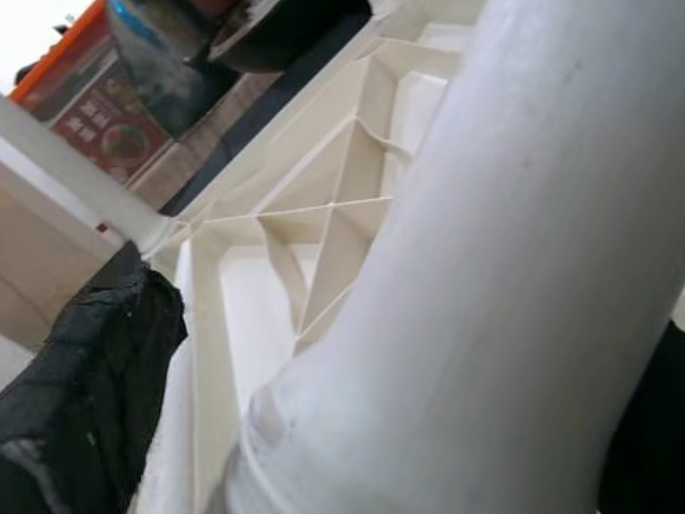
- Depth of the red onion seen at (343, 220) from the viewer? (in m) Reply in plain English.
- I can't tell, because I don't see any red onion.
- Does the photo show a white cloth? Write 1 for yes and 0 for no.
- 0
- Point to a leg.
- (526, 246)
